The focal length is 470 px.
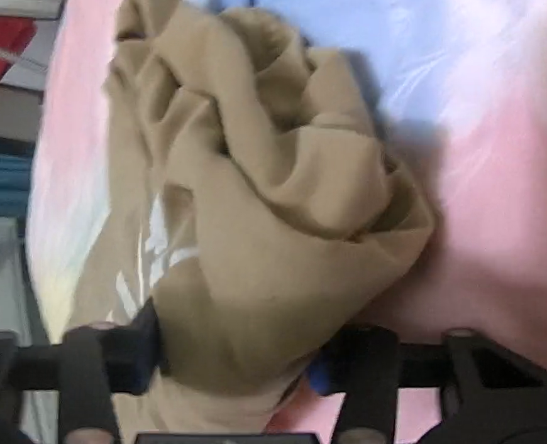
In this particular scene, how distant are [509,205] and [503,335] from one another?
3.1 centimetres

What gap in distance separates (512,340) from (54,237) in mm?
518

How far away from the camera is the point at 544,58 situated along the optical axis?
3.49 inches

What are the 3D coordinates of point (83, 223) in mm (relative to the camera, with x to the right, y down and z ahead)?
(-172, 3, 400)

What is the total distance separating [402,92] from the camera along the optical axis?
12.4 cm

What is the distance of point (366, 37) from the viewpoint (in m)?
0.133

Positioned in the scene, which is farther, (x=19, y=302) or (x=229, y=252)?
(x=19, y=302)

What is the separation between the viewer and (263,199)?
0.329 feet

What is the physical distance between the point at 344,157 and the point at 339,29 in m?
0.069

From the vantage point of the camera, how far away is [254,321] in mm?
97

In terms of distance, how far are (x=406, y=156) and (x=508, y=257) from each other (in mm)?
40

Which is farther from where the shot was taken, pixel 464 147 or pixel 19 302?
pixel 19 302

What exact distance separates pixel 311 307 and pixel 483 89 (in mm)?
67

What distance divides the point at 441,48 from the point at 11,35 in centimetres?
141.5

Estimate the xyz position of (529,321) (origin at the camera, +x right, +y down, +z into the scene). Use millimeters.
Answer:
(60, 24, 95)

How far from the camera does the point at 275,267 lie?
94mm

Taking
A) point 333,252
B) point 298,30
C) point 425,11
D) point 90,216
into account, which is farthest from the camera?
point 90,216

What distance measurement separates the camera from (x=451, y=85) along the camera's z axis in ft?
0.365

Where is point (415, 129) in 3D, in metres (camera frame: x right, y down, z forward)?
(0.039, -0.025, 0.121)

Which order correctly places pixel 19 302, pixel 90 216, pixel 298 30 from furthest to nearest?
pixel 19 302 > pixel 90 216 > pixel 298 30

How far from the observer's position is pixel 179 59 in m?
0.134

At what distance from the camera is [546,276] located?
0.300 ft

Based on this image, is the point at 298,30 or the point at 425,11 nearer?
the point at 425,11
